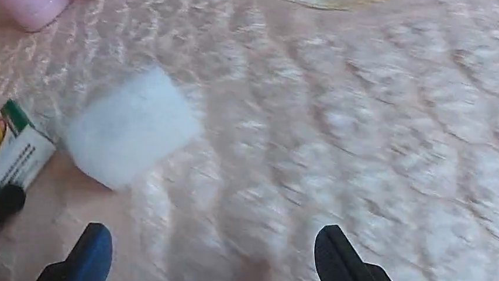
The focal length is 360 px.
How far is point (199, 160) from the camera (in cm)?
18.0
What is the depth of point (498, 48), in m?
0.141
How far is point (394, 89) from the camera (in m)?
0.157
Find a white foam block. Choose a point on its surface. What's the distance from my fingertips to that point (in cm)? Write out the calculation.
Where the fingertips would meet: at (211, 230), depth ≈ 12.9 cm
White foam block: at (133, 133), depth ≈ 15.9 cm
Forward = object depth − fingertip depth = 15.9 − 12.9 = 3.0 cm
Right of the fingertips ≈ -3.5 cm
Down from the fingertips ≈ -3.6 cm
Total distance = √(forward² + right² + down²) = √(3.0² + (-3.5)² + (-3.6)²) = 5.8 cm
